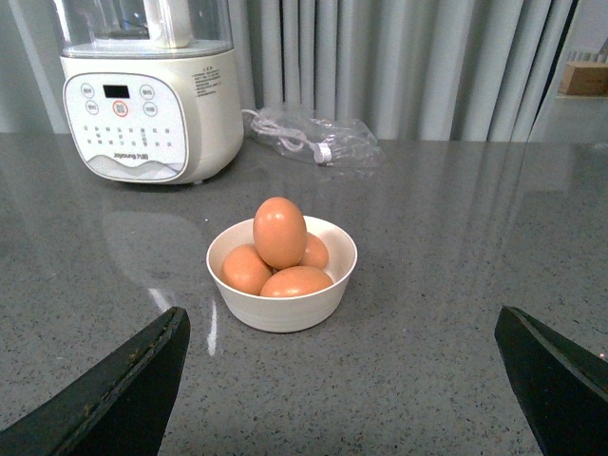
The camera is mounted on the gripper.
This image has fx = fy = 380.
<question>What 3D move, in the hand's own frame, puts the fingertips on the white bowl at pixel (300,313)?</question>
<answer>Left: 1.1 cm, then down: 11.4 cm, then forward: 12.9 cm</answer>
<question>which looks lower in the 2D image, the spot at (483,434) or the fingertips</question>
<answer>The spot at (483,434)</answer>
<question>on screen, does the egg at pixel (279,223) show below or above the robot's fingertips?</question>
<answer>Above</answer>
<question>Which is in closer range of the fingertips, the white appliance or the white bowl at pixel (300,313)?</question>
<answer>The white bowl</answer>
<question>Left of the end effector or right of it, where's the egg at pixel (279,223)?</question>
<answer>Left</answer>
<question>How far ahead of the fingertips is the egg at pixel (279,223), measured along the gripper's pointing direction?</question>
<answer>Roughly 17.1 cm</answer>
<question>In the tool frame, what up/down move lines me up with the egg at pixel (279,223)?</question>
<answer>Down: 6.5 cm</answer>
